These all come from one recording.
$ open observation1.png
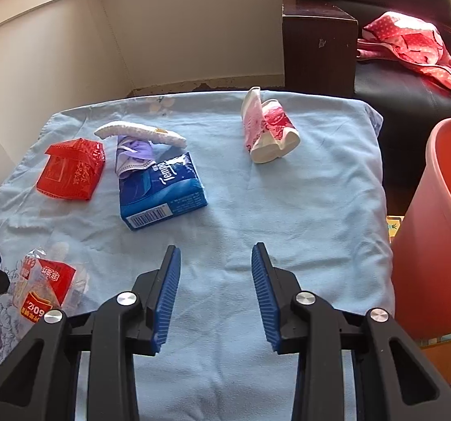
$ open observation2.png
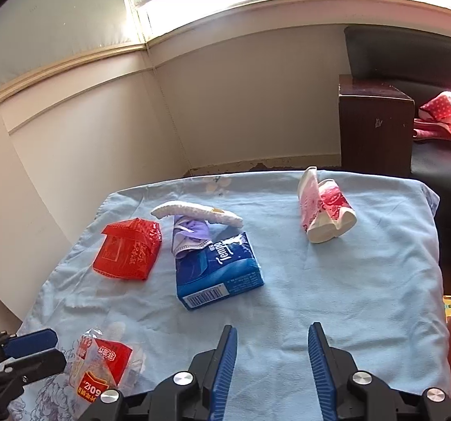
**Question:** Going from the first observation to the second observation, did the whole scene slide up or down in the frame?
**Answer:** down

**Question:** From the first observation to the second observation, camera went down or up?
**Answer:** up

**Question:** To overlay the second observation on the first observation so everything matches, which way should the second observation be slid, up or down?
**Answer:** up

